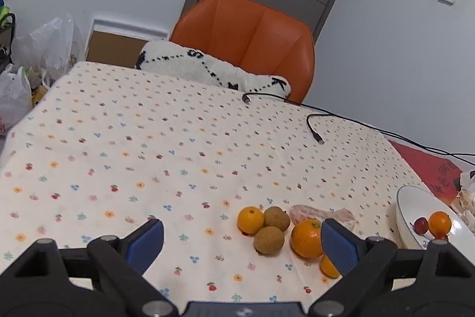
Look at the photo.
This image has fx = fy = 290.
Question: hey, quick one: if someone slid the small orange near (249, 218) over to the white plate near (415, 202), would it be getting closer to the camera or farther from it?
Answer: farther

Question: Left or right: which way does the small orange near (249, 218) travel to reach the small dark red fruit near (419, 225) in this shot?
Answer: right

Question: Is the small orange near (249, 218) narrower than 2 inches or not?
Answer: yes

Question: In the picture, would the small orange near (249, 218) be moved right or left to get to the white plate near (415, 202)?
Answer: right

